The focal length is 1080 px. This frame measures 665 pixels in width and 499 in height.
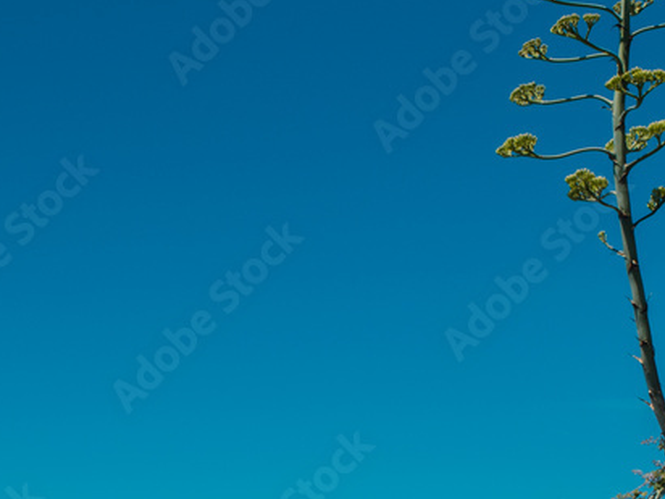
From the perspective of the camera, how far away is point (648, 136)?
10.2 m

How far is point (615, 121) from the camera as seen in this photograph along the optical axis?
34.5ft

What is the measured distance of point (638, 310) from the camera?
31.3 ft

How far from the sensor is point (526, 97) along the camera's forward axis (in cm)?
1034

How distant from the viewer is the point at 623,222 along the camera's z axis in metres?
9.94
